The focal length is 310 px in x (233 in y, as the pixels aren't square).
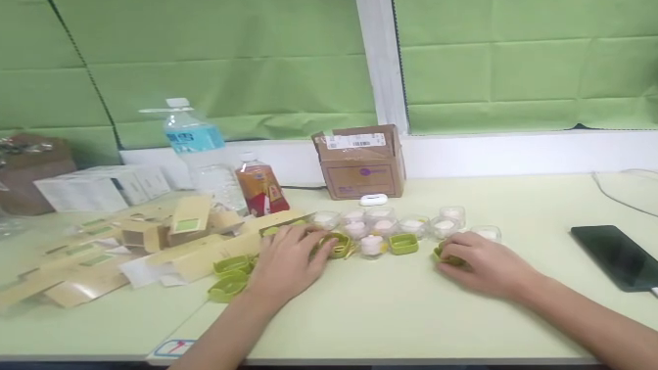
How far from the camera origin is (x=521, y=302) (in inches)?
11.95

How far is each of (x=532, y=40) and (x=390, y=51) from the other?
0.353 m

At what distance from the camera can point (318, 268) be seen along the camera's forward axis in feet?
1.560

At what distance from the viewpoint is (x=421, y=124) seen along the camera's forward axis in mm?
865

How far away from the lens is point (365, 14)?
2.404ft

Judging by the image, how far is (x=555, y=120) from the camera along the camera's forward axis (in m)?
0.730

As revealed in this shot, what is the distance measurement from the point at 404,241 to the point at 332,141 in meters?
0.344

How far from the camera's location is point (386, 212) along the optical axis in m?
0.596

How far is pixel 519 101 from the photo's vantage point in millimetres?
739

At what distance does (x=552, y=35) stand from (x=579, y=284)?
2.443 ft

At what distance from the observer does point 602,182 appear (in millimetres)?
591

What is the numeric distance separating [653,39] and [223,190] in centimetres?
115.3

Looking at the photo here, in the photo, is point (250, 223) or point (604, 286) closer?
point (604, 286)

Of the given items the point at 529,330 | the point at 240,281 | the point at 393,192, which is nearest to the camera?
the point at 529,330

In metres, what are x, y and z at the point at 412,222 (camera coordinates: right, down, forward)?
(0.142, 0.088, 0.543)

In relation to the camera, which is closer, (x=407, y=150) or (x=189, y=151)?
(x=189, y=151)

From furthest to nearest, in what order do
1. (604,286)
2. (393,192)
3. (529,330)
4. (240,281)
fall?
(393,192)
(240,281)
(604,286)
(529,330)

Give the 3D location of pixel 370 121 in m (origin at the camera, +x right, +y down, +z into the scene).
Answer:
(0.122, -0.255, 0.954)

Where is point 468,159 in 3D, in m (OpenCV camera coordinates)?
(0.387, -0.097, 0.828)

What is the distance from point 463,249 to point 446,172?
21.60 inches

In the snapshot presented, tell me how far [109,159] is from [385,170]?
848mm

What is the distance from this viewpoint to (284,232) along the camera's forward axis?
50.6 cm

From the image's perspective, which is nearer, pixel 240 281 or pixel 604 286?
pixel 604 286
